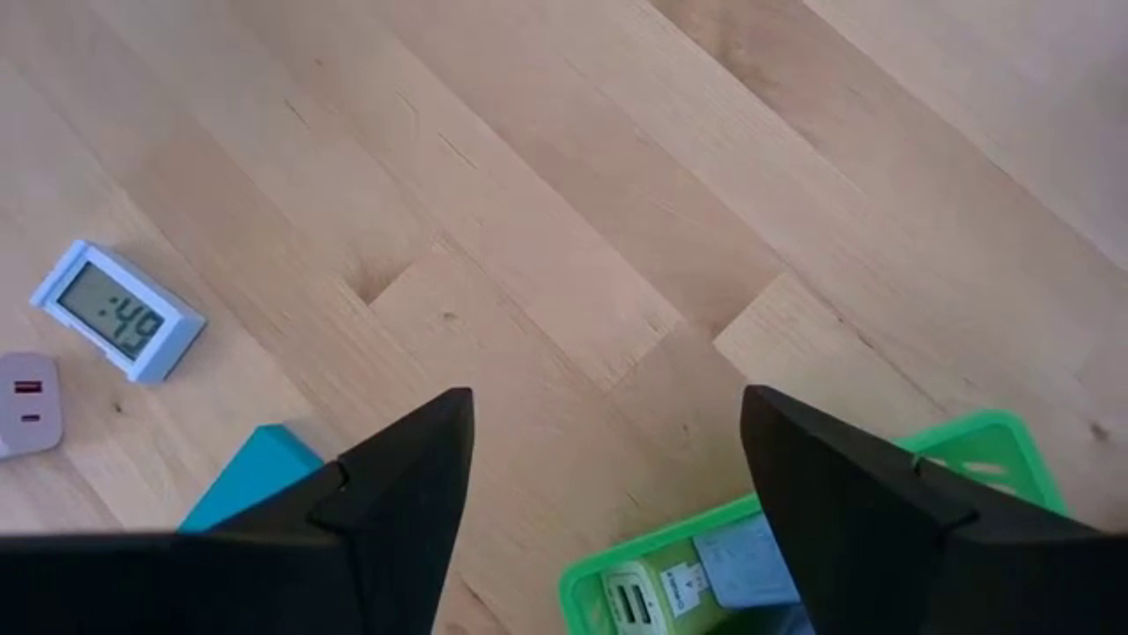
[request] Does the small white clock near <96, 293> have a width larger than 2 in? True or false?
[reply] false
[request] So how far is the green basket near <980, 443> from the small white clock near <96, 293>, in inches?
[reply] around 13.6 in
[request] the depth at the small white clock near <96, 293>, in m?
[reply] around 0.246 m
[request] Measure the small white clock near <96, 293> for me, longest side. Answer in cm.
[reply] around 6.5 cm
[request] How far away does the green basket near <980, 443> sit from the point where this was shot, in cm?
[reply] around 18.2 cm
